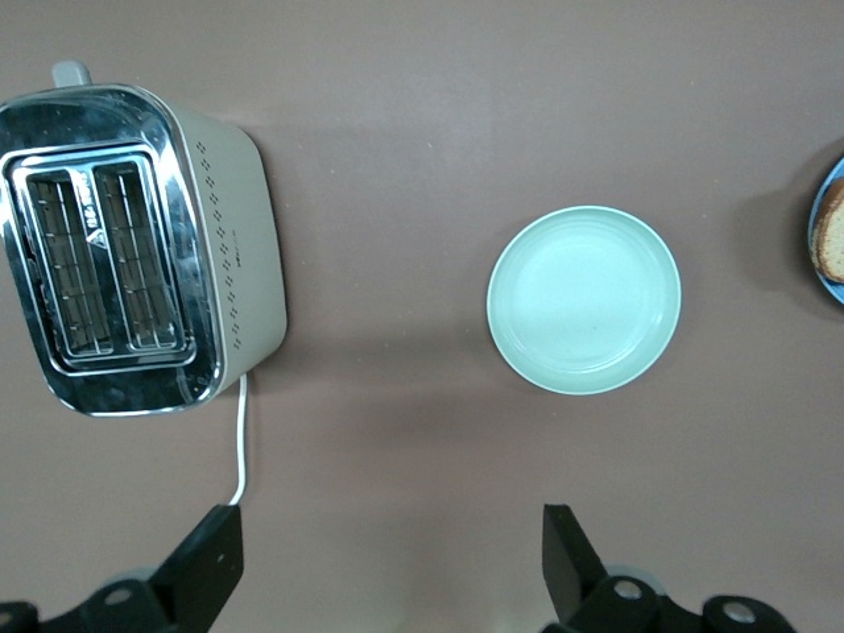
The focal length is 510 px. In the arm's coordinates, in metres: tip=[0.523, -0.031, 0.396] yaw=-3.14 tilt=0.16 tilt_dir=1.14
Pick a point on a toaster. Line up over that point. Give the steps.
Toaster: pixel (139, 223)
Spot straight below the gripper: (441, 293)
Error right in the image ~ -0.238 m
Error up in the image ~ 0.086 m
Image right, in the arm's axes = (cos(yaw), sin(yaw)) = (cos(-3.14), sin(-3.14)) = (-1.000, -0.002)
Image up, in the arm's axes = (-sin(yaw), cos(yaw)) = (0.002, -1.000)
Move = error right * image right + error up * image up = -0.238 * (-1.000, -0.002) + 0.086 * (0.002, -1.000) = (0.238, -0.086) m
New position = tip + move = (0.523, -0.031) + (0.238, -0.086) = (0.761, -0.117) m
Length of the move = sqrt(0.238**2 + (-0.086)**2) = 0.253 m
Lined up before the move (within 0.02 m)? 0.253 >= 0.02, so no
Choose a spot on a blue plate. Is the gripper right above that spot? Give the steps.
Blue plate: pixel (584, 286)
Spot straight below the gripper: (441, 293)
Error right in the image ~ 0.153 m
Error up in the image ~ 0.007 m
Image right, in the arm's axes = (cos(yaw), sin(yaw)) = (cos(-3.14), sin(-3.14)) = (-1.000, -0.002)
Image up, in the arm's axes = (-sin(yaw), cos(yaw)) = (0.002, -1.000)
Move = error right * image right + error up * image up = 0.153 * (-1.000, -0.002) + 0.007 * (0.002, -1.000) = (-0.153, -0.007) m
New position = tip + move = (0.523, -0.031) + (-0.153, -0.007) = (0.370, -0.038) m
Length of the move = sqrt((-0.153)**2 + (-0.007)**2) = 0.153 m
Lined up (within 0.02 m)? 0.153 >= 0.02, so no
